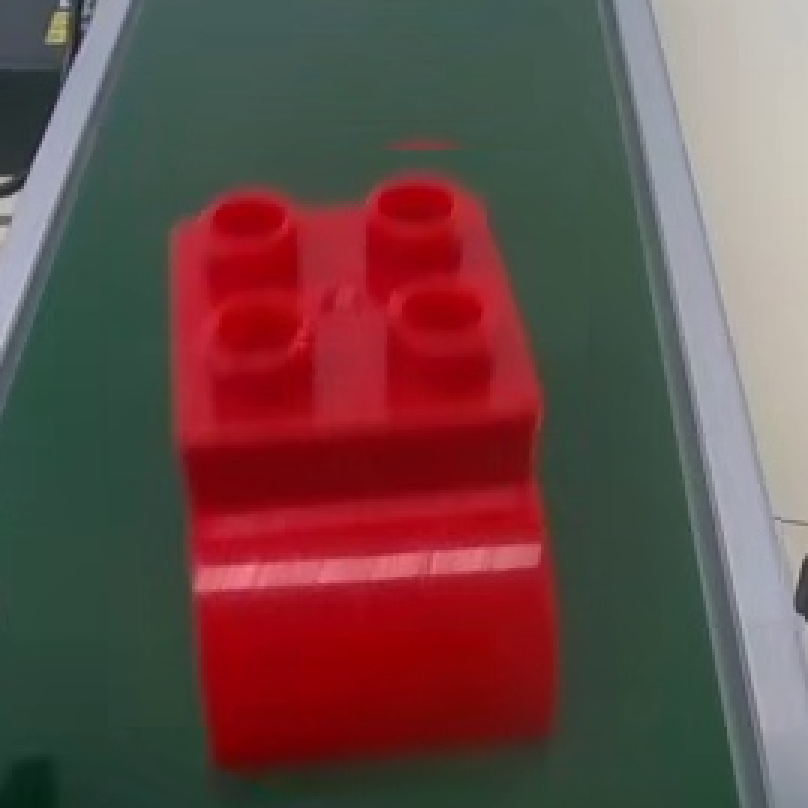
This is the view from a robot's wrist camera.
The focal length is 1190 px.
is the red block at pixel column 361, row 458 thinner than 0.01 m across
no
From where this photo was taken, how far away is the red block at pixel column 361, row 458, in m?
About 0.111 m.
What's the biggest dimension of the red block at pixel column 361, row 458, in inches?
Best guess, 2.4 in.
